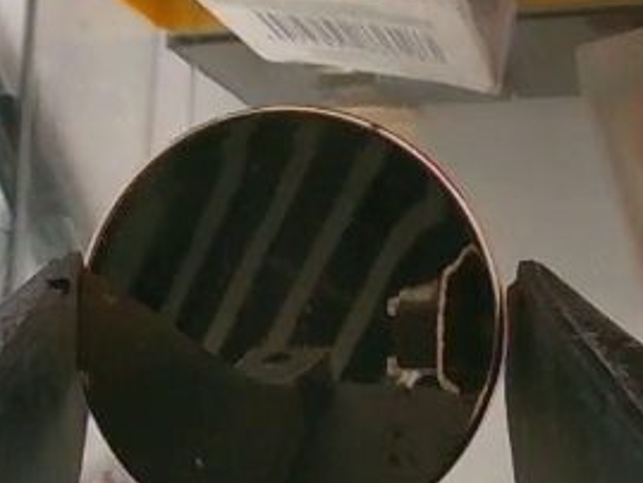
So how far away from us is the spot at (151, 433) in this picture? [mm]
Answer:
136 millimetres
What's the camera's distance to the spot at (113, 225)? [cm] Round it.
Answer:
14 centimetres
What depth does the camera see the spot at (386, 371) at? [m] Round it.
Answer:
0.13 metres
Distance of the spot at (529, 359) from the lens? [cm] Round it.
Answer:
13 centimetres
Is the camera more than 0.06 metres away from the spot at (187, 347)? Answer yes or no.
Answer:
yes
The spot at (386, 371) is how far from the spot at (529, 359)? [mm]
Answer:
18 millimetres
